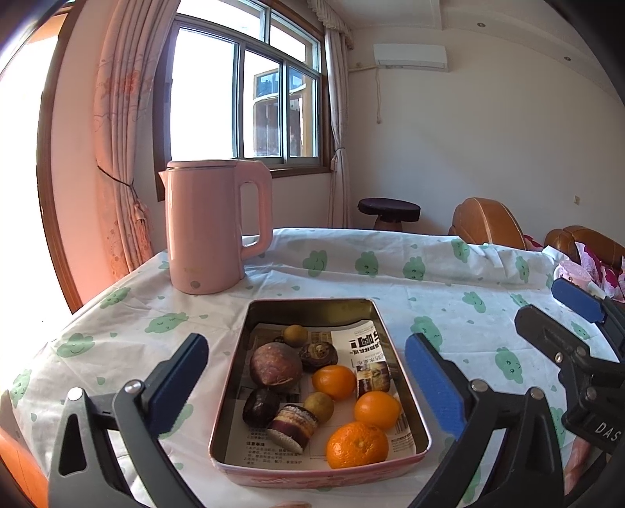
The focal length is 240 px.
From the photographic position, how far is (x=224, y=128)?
1206 mm

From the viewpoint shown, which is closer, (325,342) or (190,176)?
(325,342)

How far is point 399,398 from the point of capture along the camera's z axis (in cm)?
18.0

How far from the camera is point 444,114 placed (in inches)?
69.54

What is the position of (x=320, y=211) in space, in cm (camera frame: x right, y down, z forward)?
(14.8, -54.5, 229.1)

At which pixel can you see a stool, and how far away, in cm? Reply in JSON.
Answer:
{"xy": [389, 207], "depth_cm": 194.4}

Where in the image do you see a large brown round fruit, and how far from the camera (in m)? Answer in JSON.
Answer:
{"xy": [275, 364], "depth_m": 0.190}

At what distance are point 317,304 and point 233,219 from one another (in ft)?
0.643

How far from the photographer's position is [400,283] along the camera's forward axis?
39.9 centimetres

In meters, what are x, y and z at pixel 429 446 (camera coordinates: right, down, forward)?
(0.083, 0.120, 0.110)

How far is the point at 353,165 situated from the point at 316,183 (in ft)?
2.048

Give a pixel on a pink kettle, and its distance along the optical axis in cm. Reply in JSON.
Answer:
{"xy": [215, 227], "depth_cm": 34.7}

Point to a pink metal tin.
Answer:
(414, 395)

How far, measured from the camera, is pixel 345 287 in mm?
387

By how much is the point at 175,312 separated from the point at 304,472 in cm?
29.4

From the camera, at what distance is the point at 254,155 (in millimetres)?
1515

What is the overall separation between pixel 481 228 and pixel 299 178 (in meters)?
1.414

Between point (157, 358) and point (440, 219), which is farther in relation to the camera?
point (440, 219)

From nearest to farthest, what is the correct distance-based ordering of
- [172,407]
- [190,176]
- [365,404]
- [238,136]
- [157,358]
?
[172,407]
[365,404]
[157,358]
[190,176]
[238,136]

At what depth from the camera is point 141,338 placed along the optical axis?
9.76 inches

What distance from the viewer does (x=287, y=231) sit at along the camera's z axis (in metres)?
0.489
